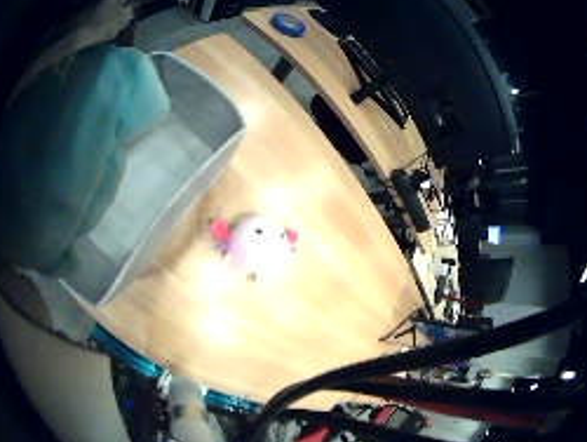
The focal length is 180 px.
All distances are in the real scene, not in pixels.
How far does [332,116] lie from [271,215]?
30.49 inches

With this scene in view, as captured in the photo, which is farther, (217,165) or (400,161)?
(400,161)

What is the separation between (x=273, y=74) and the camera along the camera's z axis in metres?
0.843

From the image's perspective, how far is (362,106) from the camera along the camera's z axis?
0.522m

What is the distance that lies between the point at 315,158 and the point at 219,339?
1.738 feet

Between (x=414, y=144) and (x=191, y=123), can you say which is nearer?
(x=191, y=123)

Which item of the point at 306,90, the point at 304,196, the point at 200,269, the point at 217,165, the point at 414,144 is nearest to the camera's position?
the point at 217,165

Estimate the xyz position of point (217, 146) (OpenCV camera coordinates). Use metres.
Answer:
(-0.153, -0.147, 0.319)

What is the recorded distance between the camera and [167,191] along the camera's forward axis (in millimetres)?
299

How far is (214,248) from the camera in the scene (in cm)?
35.1

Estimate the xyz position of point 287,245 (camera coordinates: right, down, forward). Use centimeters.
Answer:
(-1.2, 4.9, 34.6)

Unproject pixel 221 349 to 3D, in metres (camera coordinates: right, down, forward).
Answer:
(-0.170, 0.298, 0.336)

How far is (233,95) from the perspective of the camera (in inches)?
14.81

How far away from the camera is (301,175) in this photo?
1.515 ft

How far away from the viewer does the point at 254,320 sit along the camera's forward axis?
381 mm

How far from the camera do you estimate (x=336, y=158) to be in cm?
52.8

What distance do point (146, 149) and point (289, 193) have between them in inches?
13.45

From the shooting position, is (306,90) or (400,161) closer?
(400,161)

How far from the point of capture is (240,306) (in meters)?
0.368

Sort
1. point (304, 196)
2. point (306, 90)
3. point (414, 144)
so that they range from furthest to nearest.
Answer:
point (306, 90)
point (414, 144)
point (304, 196)

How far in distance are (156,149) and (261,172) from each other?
9.43 inches

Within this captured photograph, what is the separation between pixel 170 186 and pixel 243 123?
19.7 cm

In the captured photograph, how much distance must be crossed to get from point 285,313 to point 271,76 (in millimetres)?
670
